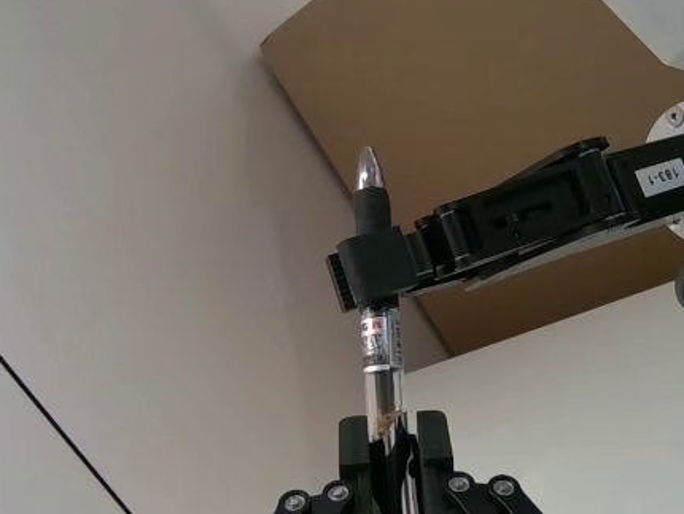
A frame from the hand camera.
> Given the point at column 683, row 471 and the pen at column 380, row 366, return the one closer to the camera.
pen at column 380, row 366
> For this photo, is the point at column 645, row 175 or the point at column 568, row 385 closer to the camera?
point at column 645, row 175
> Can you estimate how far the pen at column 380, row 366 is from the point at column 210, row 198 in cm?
58.0
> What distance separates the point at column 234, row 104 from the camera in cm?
79.7
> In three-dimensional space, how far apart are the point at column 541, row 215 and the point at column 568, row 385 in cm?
57.7
